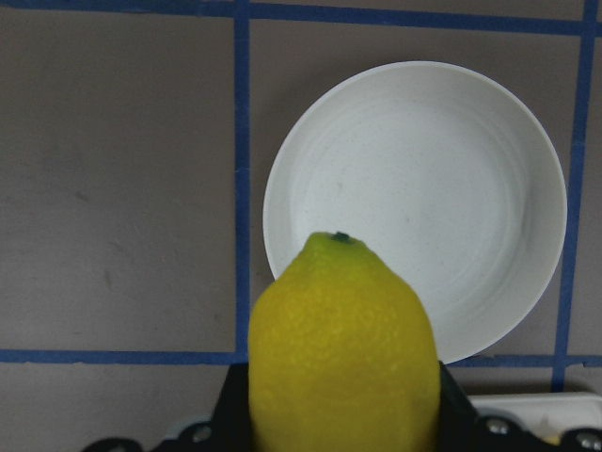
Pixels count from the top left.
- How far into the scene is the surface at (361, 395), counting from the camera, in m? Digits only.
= 0.119
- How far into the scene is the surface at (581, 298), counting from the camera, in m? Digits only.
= 0.322
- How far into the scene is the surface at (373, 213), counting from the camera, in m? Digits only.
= 0.302
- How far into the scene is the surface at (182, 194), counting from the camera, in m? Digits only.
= 0.298
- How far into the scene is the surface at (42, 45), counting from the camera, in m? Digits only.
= 0.281
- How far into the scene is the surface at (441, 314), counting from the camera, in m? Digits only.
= 0.313
